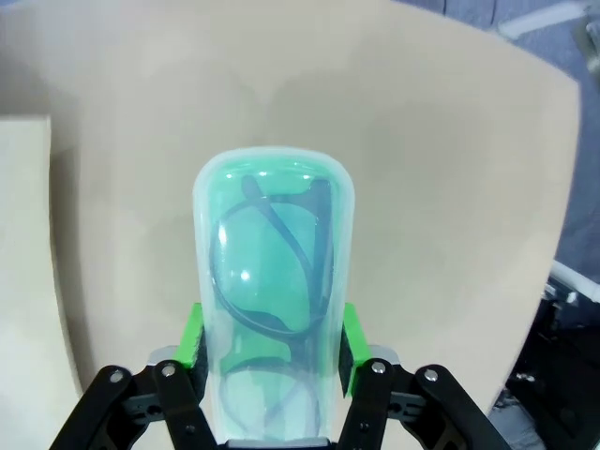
<question>What is the distance between the camera and the mint green case at pixel (272, 300)?</question>
<answer>The mint green case at pixel (272, 300) sits about 128 mm away.</answer>
<question>does the camera sit more than 80 mm from the spot at (302, 103)</question>
<answer>Yes.</answer>
<question>Find the depth of the spot at (147, 98).</question>
<answer>The spot at (147, 98) sits about 176 mm away.</answer>
<question>Say the depth of the spot at (251, 433).</question>
<answer>134 mm, roughly.</answer>
<question>How far would I have to move to get from the spot at (322, 369) to the spot at (117, 230) in a straight line?</question>
<answer>approx 153 mm</answer>
<question>camera-to-spot at (559, 358) minus camera-to-spot at (117, 230)?</question>
<answer>It's 825 mm farther away.</answer>
<question>Give me the direct distance from the spot at (302, 103) to the mint green case at pixel (272, 300).</question>
<answer>My estimate is 116 mm.</answer>
<question>which one closer to camera, the spot at (380, 419) or the spot at (322, 369)?</question>
<answer>The closer one is the spot at (380, 419).</answer>
